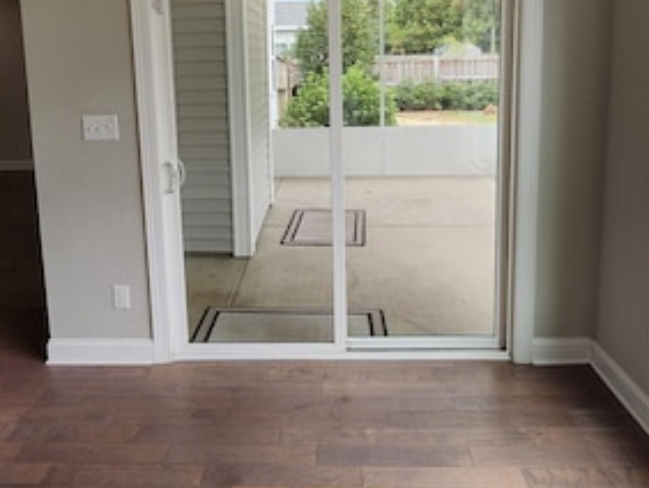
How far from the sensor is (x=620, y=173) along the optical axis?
2520 millimetres

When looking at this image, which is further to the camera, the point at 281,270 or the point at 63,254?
the point at 281,270

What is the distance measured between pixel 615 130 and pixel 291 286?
86.9 inches

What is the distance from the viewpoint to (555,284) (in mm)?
2883

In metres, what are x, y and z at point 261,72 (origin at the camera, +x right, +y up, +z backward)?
(-0.45, 1.25, -3.84)

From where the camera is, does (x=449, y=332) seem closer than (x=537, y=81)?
No

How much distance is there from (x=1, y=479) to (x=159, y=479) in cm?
60

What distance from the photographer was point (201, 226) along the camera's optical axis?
13.7ft

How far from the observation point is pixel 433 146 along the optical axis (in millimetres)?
3650

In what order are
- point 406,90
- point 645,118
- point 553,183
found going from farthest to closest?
point 406,90
point 553,183
point 645,118

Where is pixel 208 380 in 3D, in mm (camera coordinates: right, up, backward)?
(-570, -623, -2885)

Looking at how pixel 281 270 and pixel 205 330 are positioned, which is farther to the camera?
pixel 281 270

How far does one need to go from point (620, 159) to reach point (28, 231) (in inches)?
194

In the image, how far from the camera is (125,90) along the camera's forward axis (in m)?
2.58

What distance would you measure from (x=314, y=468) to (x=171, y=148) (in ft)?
5.17

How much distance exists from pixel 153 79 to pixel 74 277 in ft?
3.59

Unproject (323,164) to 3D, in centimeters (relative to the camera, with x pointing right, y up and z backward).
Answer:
(-1, 62, -405)

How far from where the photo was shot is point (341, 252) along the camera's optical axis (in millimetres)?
2915

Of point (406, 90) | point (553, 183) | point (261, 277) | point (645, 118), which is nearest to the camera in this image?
point (645, 118)

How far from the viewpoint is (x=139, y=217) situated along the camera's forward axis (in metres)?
2.79

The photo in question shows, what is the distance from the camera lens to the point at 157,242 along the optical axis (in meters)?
2.82

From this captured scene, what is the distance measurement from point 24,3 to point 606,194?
2.90 meters

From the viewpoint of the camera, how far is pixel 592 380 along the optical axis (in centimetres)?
283
